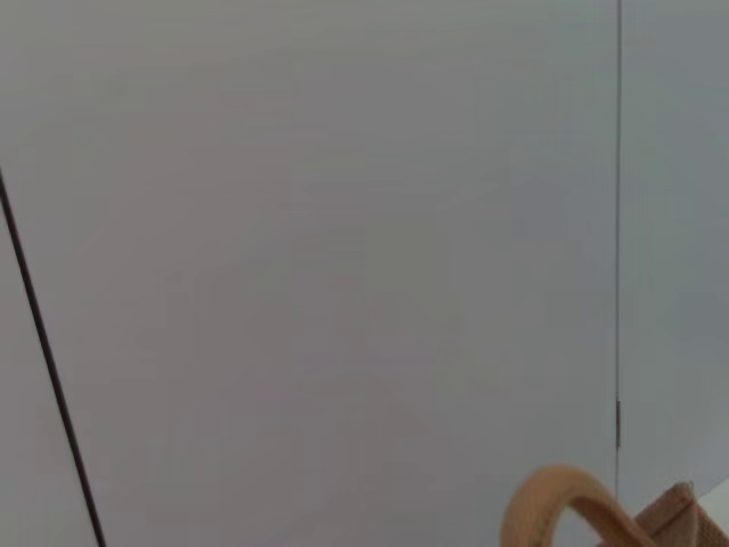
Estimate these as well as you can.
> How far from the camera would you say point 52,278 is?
12.1 inches
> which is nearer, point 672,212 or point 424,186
point 424,186
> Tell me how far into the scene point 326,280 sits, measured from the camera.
15.3 inches
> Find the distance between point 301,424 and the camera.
15.8 inches
